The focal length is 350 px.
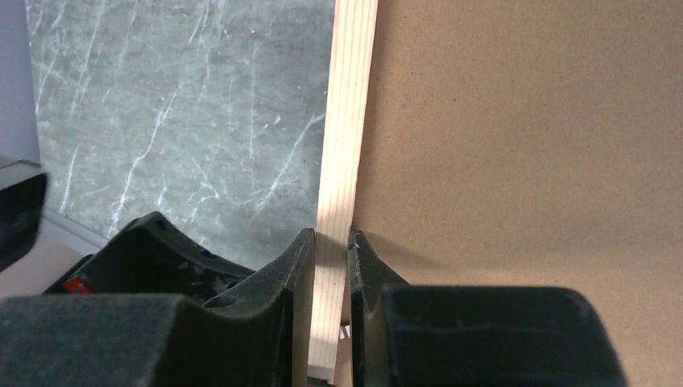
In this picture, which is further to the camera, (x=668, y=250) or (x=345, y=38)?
(x=668, y=250)

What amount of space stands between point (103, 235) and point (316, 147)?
317 millimetres

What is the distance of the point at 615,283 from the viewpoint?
17.2 centimetres

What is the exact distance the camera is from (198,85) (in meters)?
0.314

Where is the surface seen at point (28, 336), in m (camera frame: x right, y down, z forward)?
(-0.029, 0.013, 0.031)

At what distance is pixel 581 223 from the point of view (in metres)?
0.164

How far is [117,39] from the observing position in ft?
1.085

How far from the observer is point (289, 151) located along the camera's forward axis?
30.0 centimetres

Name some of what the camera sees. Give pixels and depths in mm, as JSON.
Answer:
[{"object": "pale wood rail", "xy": [350, 97], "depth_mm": 144}, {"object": "brown panel", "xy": [523, 161], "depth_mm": 157}]

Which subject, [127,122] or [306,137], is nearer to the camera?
[306,137]

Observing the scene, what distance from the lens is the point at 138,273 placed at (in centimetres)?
18.8

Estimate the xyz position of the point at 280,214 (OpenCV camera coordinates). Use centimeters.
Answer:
(-6.2, 2.0, 32.2)

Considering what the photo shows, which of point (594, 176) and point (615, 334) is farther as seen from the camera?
point (615, 334)

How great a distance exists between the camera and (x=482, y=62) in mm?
149

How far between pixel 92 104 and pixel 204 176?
156 mm

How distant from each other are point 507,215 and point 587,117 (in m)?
0.054

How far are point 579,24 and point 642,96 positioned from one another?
40 mm

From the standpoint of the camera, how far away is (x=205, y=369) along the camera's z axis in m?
0.040
